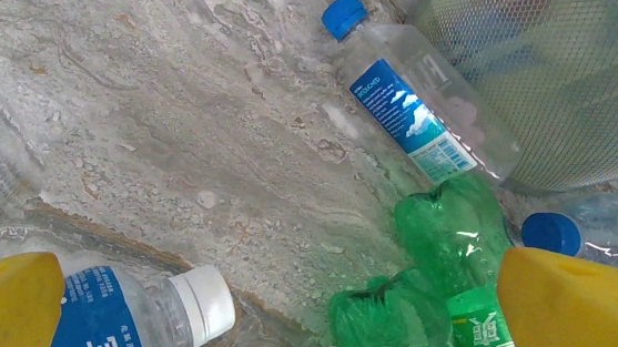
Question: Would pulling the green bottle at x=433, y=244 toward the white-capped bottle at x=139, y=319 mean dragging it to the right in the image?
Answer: no

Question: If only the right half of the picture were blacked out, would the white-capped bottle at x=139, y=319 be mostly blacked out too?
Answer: no

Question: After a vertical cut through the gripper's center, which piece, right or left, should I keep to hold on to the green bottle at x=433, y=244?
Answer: right

